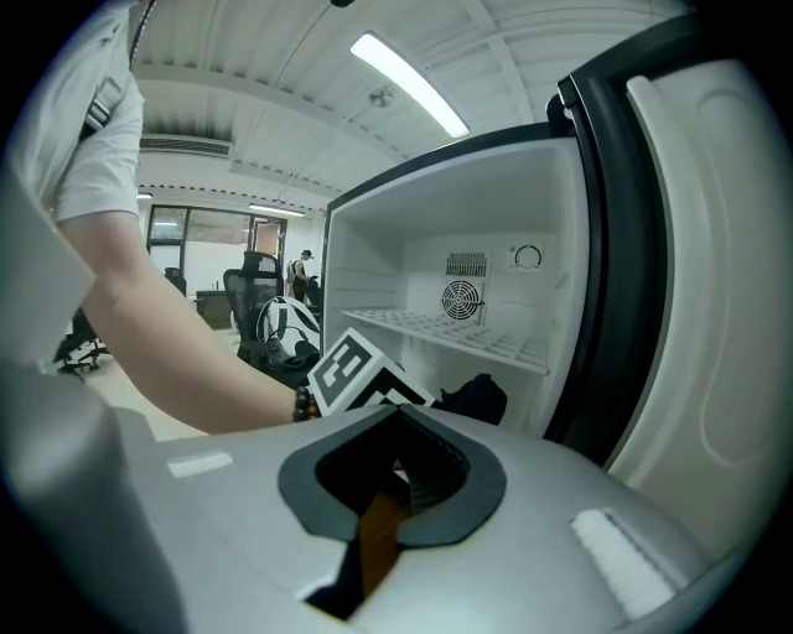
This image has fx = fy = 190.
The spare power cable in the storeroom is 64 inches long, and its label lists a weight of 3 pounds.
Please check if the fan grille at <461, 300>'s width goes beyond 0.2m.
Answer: No
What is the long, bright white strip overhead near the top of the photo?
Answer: It is a ceiling light.
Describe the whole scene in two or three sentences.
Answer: A wide, fisheye view looks past a gripper toward an open, mostly empty fridge in an office-like room. A person's bare arm reaches in from the left beside a cube with black and white patterns. Behind them are office chairs, a bag and another person in the distance.
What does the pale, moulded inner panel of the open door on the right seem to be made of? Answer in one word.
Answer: Plastic
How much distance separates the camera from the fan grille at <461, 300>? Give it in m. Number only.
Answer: 0.371
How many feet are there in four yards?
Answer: There are 12 feet in four yards.
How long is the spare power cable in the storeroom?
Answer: The spare power cable is 64 inches long.
